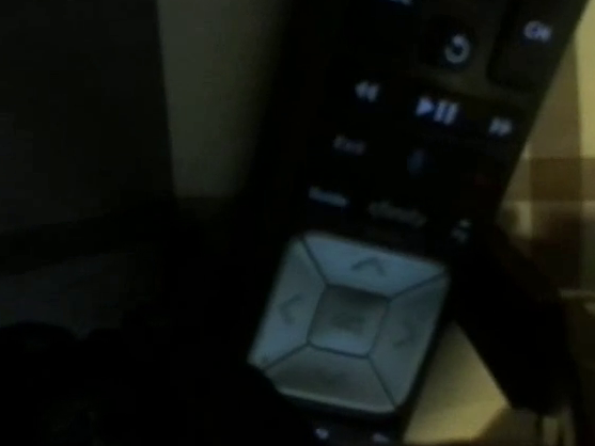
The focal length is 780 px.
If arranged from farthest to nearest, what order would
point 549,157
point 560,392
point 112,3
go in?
point 549,157
point 112,3
point 560,392

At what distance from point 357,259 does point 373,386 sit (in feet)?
0.08

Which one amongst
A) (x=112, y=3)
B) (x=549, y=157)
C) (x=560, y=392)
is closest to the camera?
(x=560, y=392)

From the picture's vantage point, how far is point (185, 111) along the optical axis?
140 millimetres

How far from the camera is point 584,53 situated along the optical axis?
149 millimetres

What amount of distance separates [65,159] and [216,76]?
0.104ft

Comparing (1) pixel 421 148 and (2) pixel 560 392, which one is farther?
(1) pixel 421 148

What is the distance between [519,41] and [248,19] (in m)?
0.04

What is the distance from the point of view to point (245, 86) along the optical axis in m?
0.14

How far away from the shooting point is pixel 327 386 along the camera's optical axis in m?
0.15

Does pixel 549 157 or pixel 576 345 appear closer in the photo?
pixel 576 345

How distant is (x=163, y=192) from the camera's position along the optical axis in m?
0.14

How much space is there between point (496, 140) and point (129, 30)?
2.57 inches

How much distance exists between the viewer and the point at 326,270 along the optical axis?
140 mm

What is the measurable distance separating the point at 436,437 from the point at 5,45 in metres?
0.12

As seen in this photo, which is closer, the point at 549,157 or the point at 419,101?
the point at 419,101

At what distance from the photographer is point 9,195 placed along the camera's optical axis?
0.14 m

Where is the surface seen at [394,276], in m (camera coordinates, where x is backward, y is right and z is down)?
(-0.143, 0.017, 0.009)

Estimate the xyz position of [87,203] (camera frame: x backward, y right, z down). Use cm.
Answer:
(-14.3, -3.9, -0.4)

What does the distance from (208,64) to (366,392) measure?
6.7 cm

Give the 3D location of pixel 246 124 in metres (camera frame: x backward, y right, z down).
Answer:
(-0.144, -0.010, -0.018)

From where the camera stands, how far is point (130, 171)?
14.2cm

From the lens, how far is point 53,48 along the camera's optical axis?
0.13m
